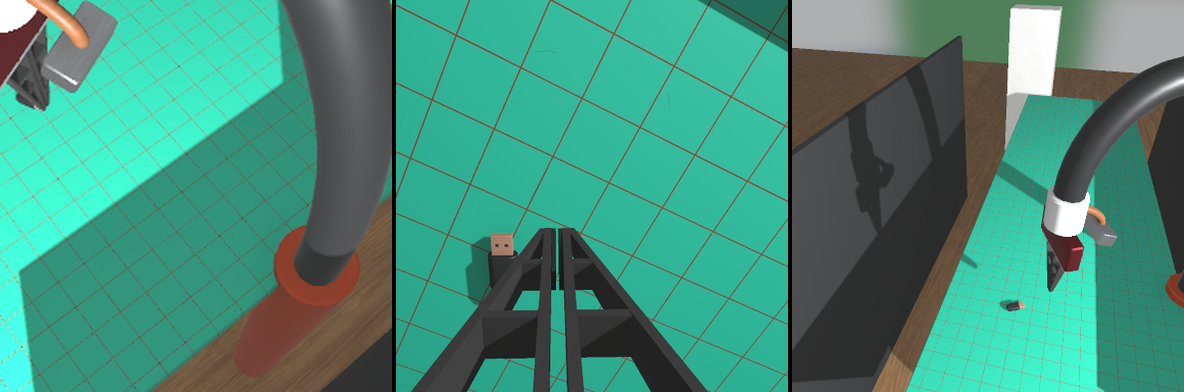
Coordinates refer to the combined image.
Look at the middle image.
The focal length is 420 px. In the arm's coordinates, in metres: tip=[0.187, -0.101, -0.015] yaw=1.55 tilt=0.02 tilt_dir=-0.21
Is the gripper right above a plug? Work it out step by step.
Plug: pixel (500, 255)
Going straight down, the gripper lands at: (556, 168)
Offset right in the picture ≈ -0.031 m
Offset up in the picture ≈ -0.049 m
Picture right, in the arm's axes = (cos(yaw), sin(yaw)) = (cos(1.55), sin(1.55)) = (0.021, 1.000)
Picture up, in the arm's axes = (-sin(yaw), cos(yaw)) = (-1.000, 0.021)
Move = offset right × picture right + offset up × picture up = -0.031 × (0.021, 1.000) + (-0.049) × (-1.000, 0.021) = (0.048, -0.032) m
Target = tip + move = (0.187, -0.101) + (0.048, -0.032) = (0.235, -0.133) m
Length of the move = √(0.048² + (-0.032)²) = 0.058 m
Lined up (within 0.02 m)? 0.058 ≥ 0.02, so no
